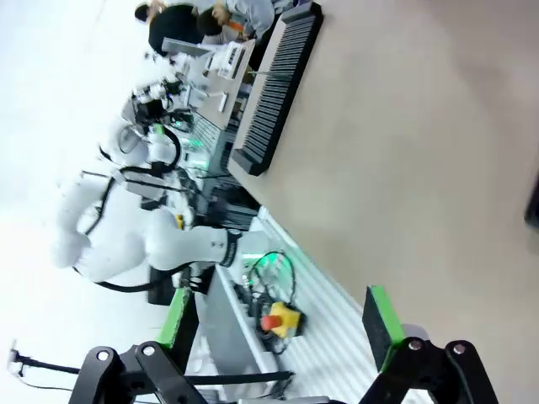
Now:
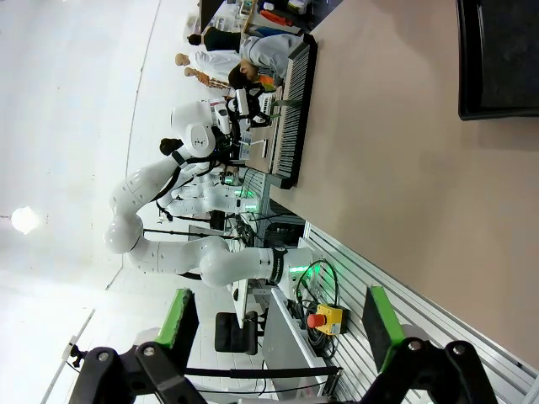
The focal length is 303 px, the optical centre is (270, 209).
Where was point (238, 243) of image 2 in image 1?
[180, 197]
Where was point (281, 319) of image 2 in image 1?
[226, 300]
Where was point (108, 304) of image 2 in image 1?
[41, 244]
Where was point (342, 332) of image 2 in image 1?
[296, 335]
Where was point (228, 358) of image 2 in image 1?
[159, 310]
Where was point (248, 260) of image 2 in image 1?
[200, 242]
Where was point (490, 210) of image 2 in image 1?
[517, 320]
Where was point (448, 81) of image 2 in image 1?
[511, 151]
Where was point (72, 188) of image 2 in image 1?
[16, 117]
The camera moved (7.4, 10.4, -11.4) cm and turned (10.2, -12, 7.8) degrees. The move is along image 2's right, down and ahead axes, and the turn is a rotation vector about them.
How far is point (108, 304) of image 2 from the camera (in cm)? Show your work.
In image 1: (41, 244)
Lens distortion: too large to triangulate
Depth by eye ~ 378.8 cm
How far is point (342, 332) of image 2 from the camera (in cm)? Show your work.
In image 1: (296, 335)
Lens distortion: too large to triangulate
Depth by eye ~ 78.5 cm
